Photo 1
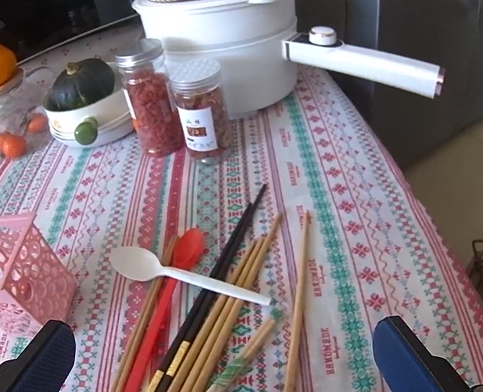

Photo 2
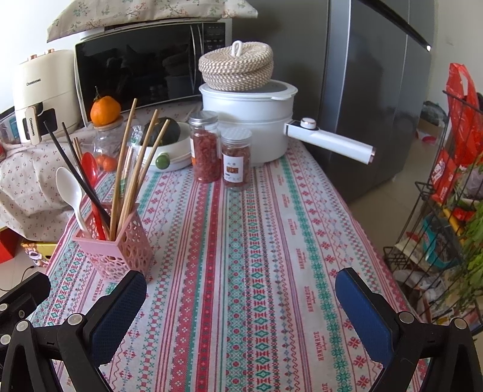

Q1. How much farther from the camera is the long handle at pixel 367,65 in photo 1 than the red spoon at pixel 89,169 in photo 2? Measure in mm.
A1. 143 mm

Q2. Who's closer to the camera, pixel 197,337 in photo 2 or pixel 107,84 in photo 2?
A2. pixel 197,337 in photo 2

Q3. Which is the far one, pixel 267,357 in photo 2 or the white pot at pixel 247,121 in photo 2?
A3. the white pot at pixel 247,121 in photo 2

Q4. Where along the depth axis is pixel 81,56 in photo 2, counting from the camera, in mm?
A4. about 375 mm

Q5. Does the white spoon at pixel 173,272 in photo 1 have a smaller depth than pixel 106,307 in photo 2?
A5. no

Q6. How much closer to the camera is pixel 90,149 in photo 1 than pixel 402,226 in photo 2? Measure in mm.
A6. 345 mm

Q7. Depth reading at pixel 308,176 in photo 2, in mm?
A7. about 515 mm

